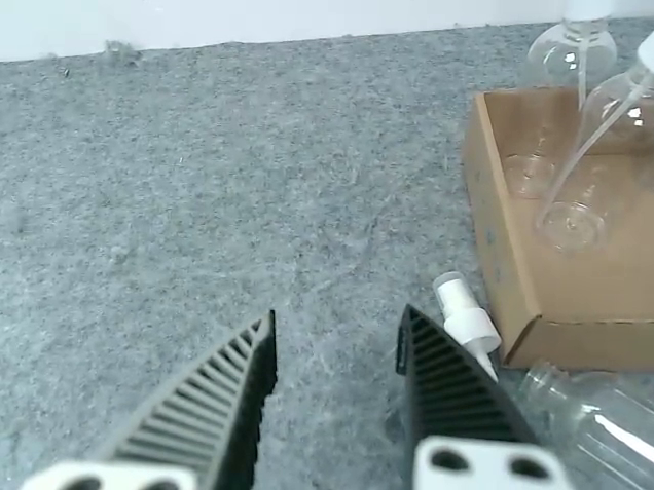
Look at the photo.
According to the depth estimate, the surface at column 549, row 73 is 0.237 meters from the camera.
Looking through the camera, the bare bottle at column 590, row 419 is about 0.207 meters away.
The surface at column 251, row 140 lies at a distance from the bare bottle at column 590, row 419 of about 0.273 meters.
